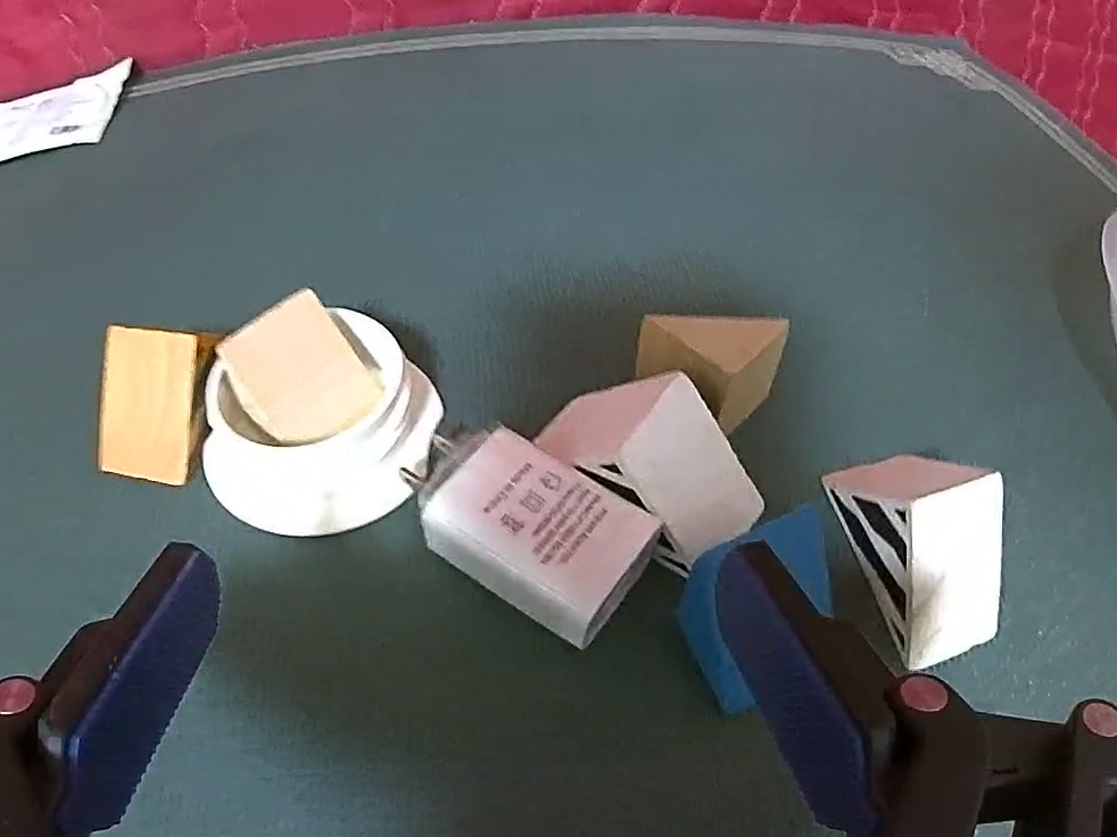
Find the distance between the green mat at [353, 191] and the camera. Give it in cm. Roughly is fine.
28cm
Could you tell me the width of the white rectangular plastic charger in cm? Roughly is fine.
3cm
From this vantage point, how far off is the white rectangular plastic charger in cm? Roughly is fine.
14cm
